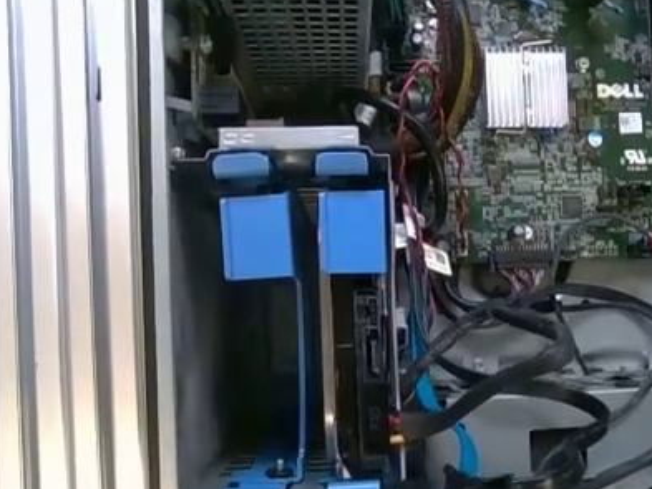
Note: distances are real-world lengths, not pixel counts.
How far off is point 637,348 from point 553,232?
82mm

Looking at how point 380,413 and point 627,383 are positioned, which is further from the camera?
point 627,383

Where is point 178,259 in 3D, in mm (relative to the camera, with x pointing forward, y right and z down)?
(212, -45, 5)

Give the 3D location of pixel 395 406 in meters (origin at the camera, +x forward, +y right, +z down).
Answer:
(0.205, 0.022, 0.052)

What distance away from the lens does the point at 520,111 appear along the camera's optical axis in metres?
0.348

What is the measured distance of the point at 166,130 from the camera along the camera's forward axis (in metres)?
0.206

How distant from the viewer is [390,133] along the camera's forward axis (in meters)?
0.285

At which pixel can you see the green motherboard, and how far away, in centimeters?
[619, 118], 34.9 centimeters

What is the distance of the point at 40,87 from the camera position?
37.7 centimetres

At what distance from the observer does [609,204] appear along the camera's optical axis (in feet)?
1.125

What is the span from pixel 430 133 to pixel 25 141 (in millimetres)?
220

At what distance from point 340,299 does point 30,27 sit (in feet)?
0.882

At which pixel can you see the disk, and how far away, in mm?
(365, 357), 209 mm

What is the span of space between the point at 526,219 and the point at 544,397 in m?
0.124

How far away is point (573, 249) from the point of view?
0.341 metres

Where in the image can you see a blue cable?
(468,450)

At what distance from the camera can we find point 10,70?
37.8cm

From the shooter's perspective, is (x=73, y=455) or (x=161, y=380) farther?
(x=73, y=455)

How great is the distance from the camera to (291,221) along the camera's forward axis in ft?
0.702

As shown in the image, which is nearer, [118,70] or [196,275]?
[196,275]
